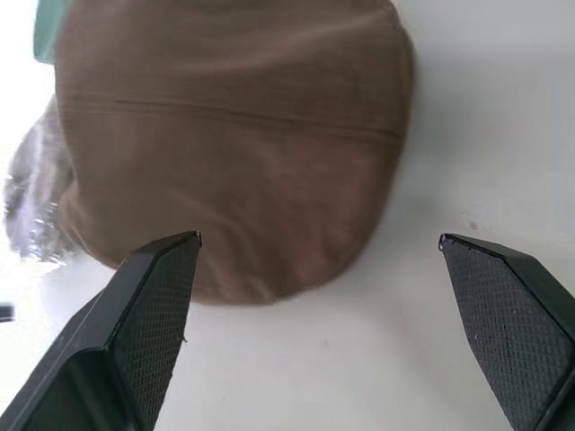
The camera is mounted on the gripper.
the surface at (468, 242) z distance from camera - 0.089 meters
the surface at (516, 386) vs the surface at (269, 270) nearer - the surface at (516, 386)
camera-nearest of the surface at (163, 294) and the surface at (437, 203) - the surface at (163, 294)
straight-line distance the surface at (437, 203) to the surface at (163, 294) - 0.093 meters
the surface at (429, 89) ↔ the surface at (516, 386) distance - 0.097 meters
